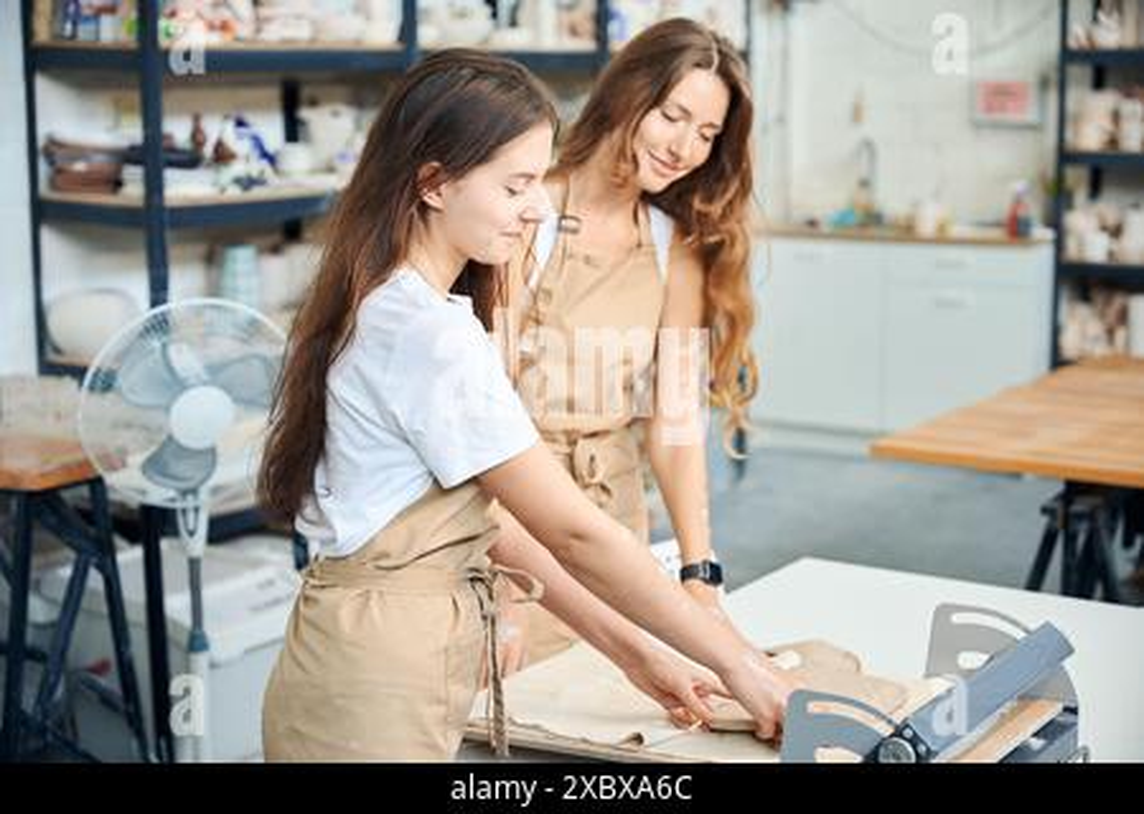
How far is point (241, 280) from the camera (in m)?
4.838
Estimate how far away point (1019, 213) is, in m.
7.055
